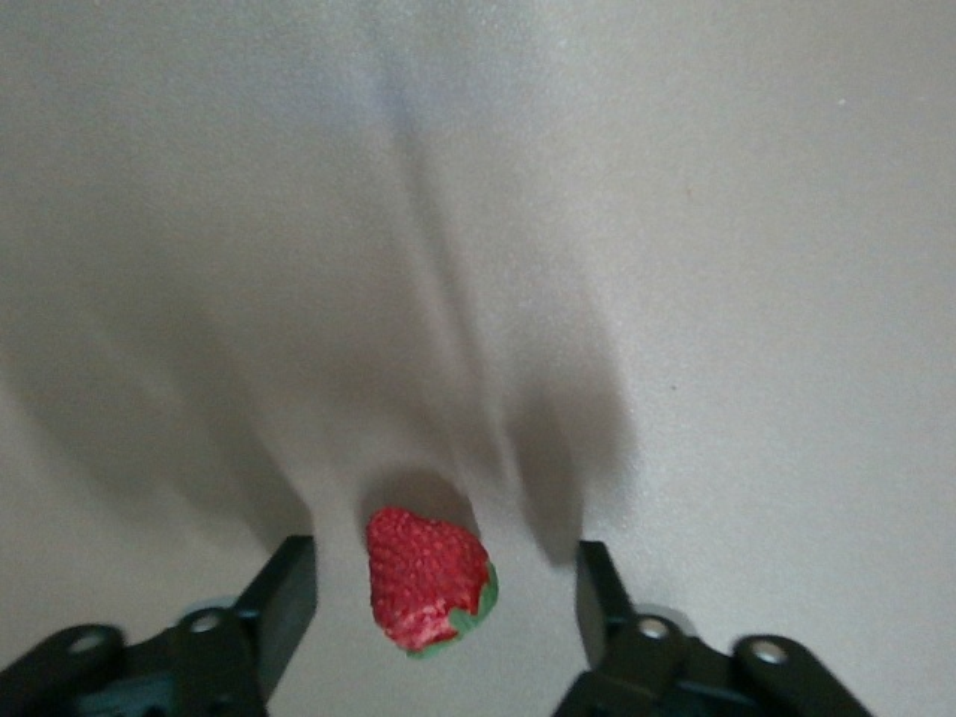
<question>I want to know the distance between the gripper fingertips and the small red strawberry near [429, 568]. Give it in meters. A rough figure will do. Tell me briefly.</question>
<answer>Measured at the fingertips, my distance to the small red strawberry near [429, 568] is 0.03 meters.</answer>
